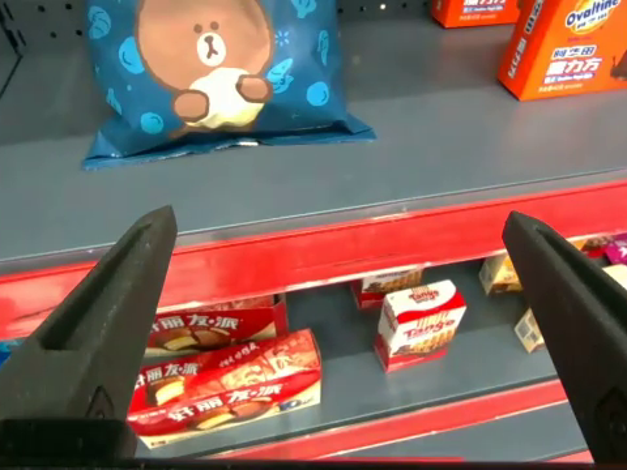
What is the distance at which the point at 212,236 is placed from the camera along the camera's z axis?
0.894 ft

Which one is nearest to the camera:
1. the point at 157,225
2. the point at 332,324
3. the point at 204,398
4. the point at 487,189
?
the point at 157,225

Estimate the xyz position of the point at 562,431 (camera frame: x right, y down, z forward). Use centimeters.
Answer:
(41.6, 32.9, 71.2)

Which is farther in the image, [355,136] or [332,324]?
[332,324]

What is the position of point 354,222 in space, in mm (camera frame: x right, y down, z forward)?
(28, -9, 287)

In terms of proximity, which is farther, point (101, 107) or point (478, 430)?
point (478, 430)

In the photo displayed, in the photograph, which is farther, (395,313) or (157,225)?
(395,313)

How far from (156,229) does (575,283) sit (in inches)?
3.88

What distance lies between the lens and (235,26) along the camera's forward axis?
0.27 metres

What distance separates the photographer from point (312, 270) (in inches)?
11.58

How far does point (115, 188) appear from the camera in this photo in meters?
0.30

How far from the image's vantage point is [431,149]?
0.34 m

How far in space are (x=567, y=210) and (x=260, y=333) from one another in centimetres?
43.1

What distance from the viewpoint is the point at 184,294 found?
28.1 cm

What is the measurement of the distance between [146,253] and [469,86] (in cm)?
38.2

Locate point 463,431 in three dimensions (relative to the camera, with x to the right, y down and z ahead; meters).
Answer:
(0.243, 0.320, 0.695)

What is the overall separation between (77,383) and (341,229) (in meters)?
0.23

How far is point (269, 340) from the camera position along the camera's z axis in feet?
1.84

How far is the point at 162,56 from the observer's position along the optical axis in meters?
0.27

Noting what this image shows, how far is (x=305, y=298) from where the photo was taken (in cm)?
70.0

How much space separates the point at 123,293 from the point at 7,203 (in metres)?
0.26

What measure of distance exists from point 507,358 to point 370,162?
19.69 inches

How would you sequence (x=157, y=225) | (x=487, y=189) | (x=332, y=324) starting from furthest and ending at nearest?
(x=332, y=324), (x=487, y=189), (x=157, y=225)
